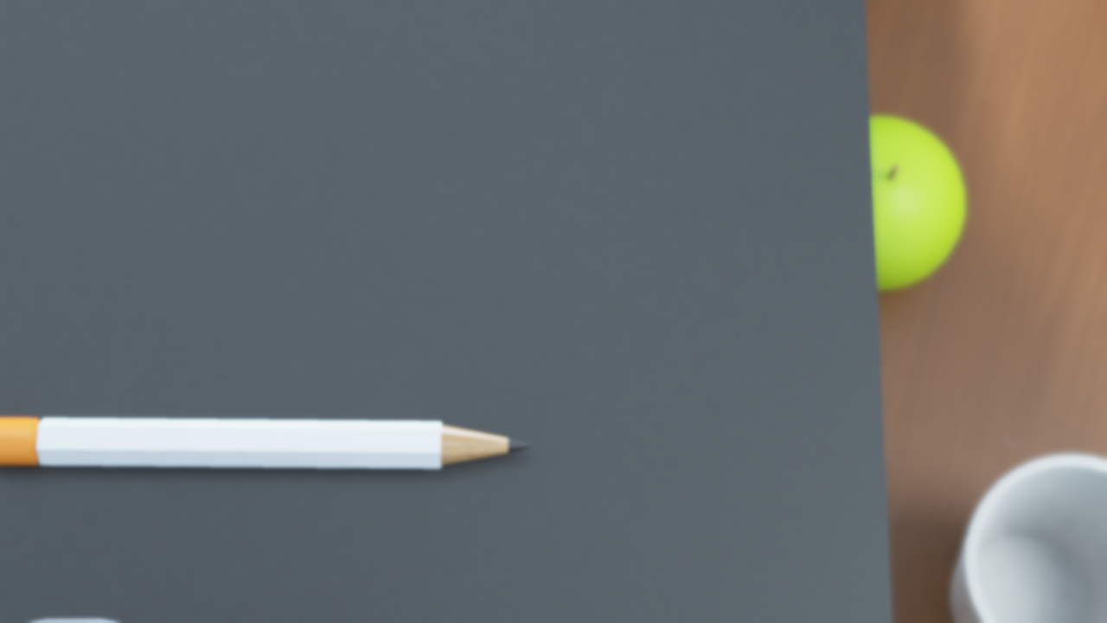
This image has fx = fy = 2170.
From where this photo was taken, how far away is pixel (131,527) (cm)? 36.3 centimeters.
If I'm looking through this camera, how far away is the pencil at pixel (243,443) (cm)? 36.0 centimeters.
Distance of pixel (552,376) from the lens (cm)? 37.2 centimeters.
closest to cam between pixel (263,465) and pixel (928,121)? Pixel (263,465).
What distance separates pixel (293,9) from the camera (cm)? 38.9 centimeters.
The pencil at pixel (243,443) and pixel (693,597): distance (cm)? 7.9 centimeters.
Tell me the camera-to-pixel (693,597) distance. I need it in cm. 36.2 centimeters.
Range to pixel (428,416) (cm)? 36.9 centimeters.
